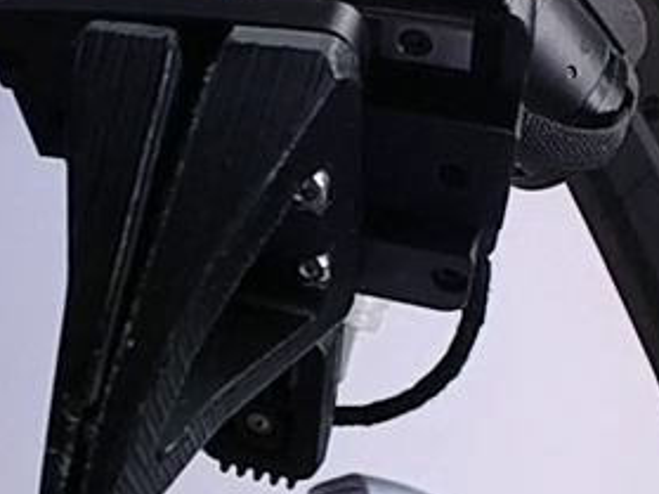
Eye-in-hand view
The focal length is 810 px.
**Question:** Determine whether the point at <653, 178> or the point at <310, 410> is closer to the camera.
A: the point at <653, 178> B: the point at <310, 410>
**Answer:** B

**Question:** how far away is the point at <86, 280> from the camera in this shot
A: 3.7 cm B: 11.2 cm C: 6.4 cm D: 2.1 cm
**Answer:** B

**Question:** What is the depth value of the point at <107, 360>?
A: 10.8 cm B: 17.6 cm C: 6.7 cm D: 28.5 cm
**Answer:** A

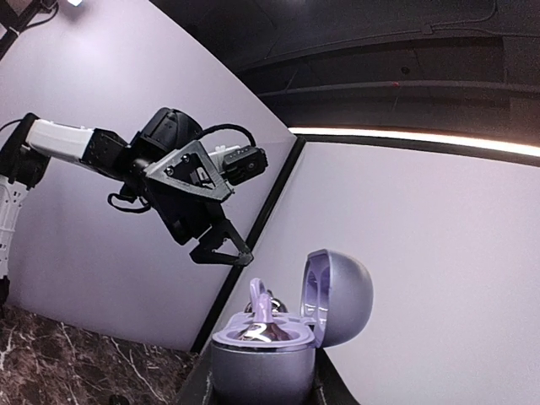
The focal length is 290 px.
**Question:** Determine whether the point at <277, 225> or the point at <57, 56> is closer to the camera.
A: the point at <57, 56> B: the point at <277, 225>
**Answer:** A

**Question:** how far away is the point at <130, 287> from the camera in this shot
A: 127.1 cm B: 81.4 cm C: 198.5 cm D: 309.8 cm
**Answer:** B

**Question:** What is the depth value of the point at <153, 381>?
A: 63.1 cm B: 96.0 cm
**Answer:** A

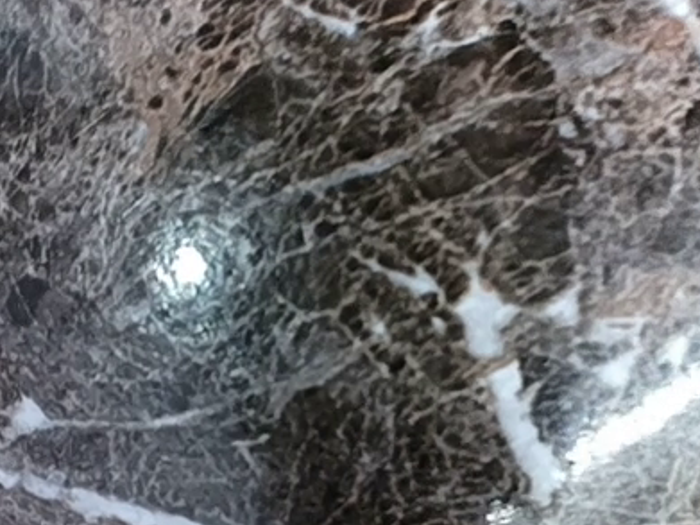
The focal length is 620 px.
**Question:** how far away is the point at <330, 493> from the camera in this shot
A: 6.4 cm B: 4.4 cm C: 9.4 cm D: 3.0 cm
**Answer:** C

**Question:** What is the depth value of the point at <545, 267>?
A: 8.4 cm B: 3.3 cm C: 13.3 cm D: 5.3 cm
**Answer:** A

